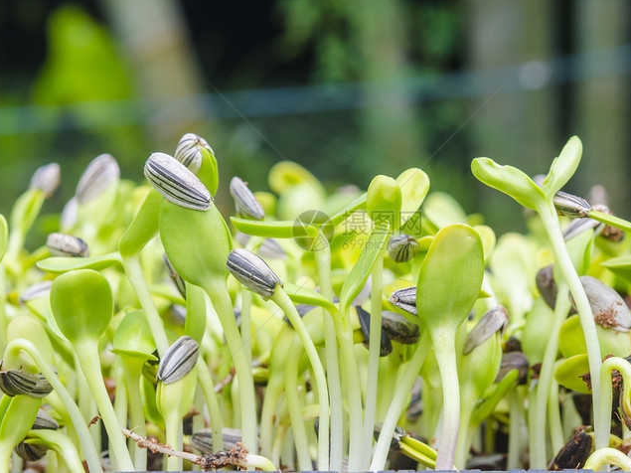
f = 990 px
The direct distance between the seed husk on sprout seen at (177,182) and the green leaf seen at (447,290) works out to 4.7 cm.
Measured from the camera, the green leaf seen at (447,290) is 15.9 cm away.
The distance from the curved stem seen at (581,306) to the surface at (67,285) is 8.5 cm.
